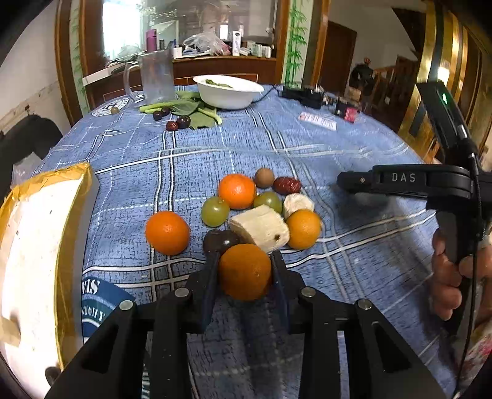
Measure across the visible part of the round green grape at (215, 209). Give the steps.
Real span ≈ 2.5 cm
Edges: (208, 225), (221, 198)
Apparent span = √((221 − 208)² + (225 − 198)²) = 30 px
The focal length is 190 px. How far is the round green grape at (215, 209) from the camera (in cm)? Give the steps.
Depth = focal length × real span ÷ apparent span = 190 × 2.5 ÷ 30 = 15.8 cm
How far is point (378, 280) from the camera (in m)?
0.13
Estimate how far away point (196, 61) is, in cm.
77.5
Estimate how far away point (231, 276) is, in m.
0.10
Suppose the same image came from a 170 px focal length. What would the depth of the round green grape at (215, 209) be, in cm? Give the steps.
Depth = focal length × real span ÷ apparent span = 170 × 2.5 ÷ 30 = 14.2 cm
